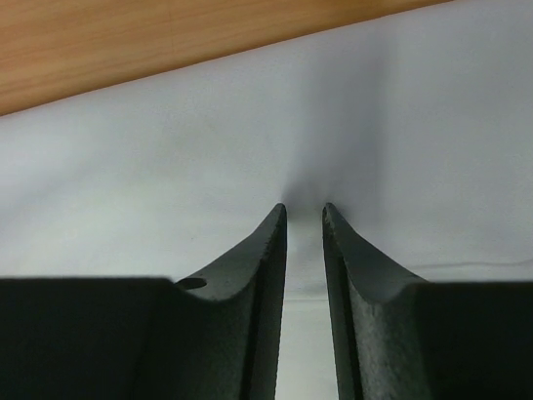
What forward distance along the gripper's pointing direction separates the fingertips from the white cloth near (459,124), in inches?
0.5
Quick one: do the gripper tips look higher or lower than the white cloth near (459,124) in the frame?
lower
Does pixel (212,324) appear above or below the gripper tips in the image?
below
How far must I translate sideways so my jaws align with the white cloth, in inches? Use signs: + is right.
2.1
